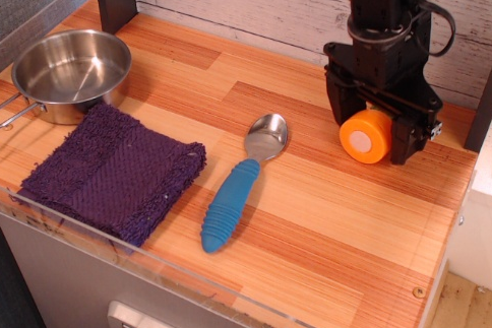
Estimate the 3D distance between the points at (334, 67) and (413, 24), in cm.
7.8
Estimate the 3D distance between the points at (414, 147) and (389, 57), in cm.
8.3
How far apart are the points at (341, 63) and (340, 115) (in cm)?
5.1
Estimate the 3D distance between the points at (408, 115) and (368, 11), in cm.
8.0
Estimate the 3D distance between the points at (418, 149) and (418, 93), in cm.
6.2
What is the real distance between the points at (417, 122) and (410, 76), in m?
0.033
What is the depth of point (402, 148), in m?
0.433
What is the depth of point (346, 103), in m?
0.474
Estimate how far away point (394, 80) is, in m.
0.419
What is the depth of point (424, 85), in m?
0.413
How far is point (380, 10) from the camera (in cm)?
37.5
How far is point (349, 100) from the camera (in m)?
0.475
